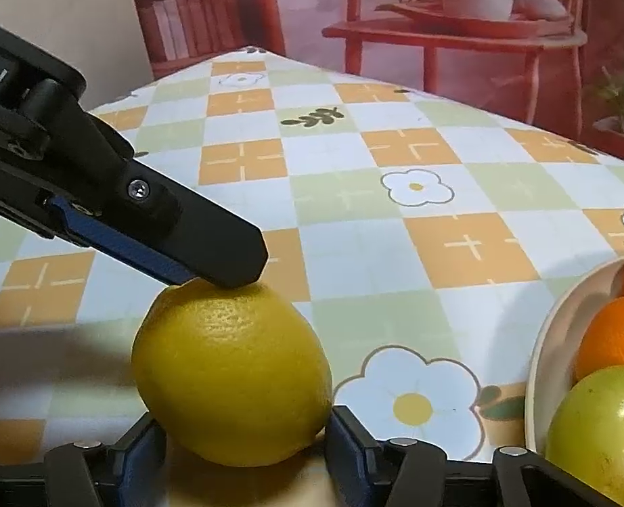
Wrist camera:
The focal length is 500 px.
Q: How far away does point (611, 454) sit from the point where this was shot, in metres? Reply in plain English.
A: Point (611, 454) has a depth from the camera of 0.109 m.
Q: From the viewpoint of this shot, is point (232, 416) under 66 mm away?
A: no
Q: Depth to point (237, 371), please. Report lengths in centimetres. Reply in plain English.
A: Point (237, 371) sits 10.9 cm from the camera.
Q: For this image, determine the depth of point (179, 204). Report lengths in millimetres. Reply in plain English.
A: Relative to the camera, point (179, 204) sits at a depth of 122 mm.
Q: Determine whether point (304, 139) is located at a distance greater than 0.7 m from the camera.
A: no
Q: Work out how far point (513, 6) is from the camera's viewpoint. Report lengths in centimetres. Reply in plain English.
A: Point (513, 6) is at a depth of 69.5 cm.
